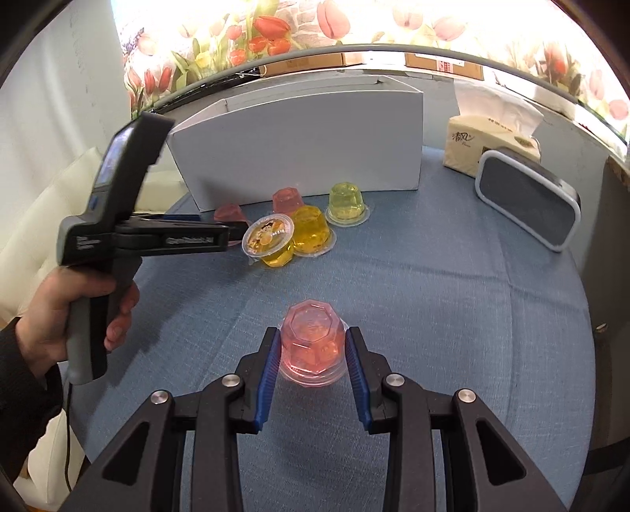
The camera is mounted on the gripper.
(1) Which is more close to camera, the spot at <145, 321> or the spot at <311, 436>?
Solution: spot at <311, 436>
(2) Find the distance between the spot at <311, 436> and the spot at <388, 167>. (in cm) A rough figure will do. Just the number.
Solution: 26
(3) Estimate the true distance between the spot at <207, 126> and the spot at <145, 321>. (in cm) A rough figure will do. Just the number.
Solution: 21
